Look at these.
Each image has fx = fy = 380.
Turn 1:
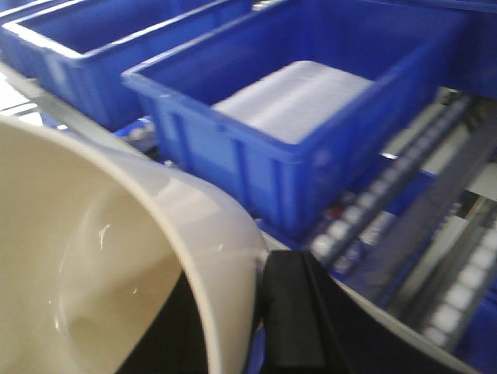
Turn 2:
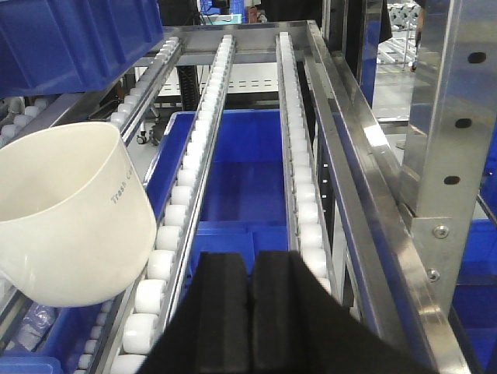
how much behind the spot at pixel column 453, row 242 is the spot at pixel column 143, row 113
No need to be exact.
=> 36 cm
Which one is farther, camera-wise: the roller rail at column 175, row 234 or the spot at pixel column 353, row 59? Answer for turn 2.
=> The spot at pixel column 353, row 59
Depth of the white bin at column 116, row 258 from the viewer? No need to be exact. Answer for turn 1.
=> 16 cm
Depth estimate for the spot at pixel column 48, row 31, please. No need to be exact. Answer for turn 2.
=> 59 cm
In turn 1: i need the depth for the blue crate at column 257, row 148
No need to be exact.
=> 48 cm
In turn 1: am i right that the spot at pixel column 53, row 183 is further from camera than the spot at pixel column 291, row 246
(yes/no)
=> No
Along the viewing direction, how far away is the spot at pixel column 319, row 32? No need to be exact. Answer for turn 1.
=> 87 cm
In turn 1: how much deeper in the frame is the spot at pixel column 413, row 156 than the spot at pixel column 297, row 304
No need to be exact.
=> 61 cm
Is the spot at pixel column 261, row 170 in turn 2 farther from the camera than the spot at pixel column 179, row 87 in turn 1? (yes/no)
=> Yes
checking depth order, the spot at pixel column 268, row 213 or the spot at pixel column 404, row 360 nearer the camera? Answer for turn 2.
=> The spot at pixel column 404, row 360
